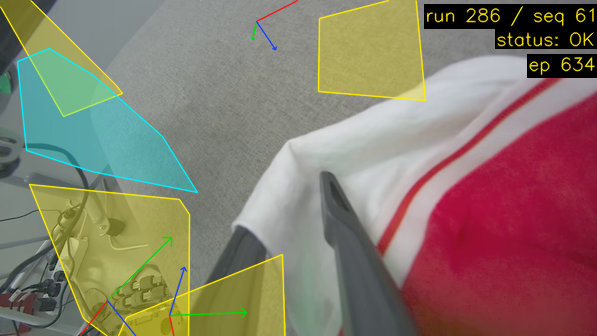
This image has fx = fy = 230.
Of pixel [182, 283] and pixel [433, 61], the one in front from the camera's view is pixel [433, 61].
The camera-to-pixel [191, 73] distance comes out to 228 mm.
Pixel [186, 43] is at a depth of 257 mm.
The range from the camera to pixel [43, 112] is 572 mm.
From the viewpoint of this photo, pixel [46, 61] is 569 mm away.
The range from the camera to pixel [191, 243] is 166 mm.
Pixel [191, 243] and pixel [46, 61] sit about 793 mm from each other.
